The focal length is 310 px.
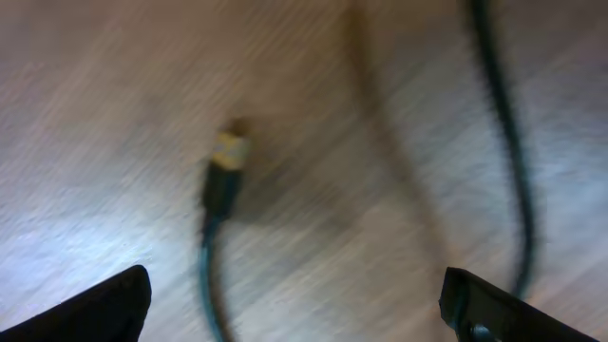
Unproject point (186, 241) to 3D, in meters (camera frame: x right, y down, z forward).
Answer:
(-0.047, 0.029, 0.125)

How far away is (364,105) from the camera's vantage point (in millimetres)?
115

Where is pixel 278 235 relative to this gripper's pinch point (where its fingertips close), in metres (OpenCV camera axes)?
(-0.009, -0.008, 0.031)

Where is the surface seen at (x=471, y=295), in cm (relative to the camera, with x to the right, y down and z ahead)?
(4.6, 3.4, 8.2)

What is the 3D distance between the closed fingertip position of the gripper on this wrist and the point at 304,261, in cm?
3.4

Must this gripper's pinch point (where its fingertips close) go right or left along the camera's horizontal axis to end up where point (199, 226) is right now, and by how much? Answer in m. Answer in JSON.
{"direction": "left", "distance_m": 0.041}

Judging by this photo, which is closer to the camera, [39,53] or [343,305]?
[39,53]

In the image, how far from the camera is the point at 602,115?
0.387ft

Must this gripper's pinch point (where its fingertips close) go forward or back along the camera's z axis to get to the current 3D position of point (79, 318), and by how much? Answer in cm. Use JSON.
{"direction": "back", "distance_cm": 3.0}

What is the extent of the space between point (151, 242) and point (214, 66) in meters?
0.07

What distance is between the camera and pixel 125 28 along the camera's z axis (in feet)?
0.35

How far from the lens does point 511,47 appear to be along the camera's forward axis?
11.1cm

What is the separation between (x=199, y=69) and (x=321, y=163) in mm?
57

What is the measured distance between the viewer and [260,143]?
117 millimetres

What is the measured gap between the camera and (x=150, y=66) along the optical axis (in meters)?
0.11

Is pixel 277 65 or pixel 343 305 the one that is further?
pixel 343 305

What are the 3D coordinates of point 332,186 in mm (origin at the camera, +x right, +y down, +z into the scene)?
(12, 6, 122)

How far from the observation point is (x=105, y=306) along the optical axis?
7.3 centimetres

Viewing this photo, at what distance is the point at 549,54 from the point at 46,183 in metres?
0.20

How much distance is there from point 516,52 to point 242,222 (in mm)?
122

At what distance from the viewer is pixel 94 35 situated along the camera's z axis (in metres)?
0.11

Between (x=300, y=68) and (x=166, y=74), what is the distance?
48mm

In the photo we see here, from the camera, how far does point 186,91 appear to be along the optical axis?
112mm

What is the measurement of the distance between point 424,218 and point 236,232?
7.7 cm
